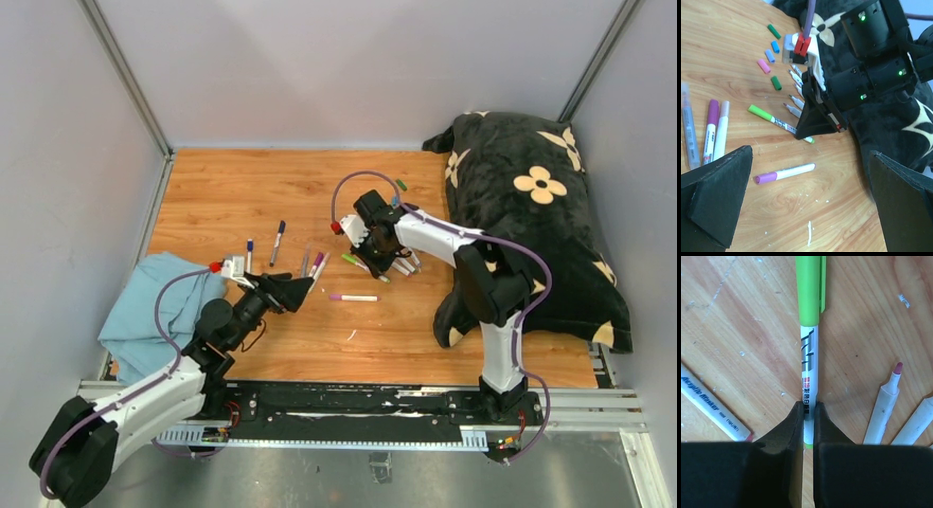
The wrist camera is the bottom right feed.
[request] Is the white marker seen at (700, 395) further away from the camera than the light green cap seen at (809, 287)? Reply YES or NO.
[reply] YES
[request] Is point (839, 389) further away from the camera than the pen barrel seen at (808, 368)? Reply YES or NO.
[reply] YES
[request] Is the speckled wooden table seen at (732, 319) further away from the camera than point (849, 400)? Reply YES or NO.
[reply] NO
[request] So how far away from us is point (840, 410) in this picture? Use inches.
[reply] 6.1
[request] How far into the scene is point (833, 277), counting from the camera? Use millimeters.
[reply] 107
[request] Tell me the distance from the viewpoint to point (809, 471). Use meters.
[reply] 0.050
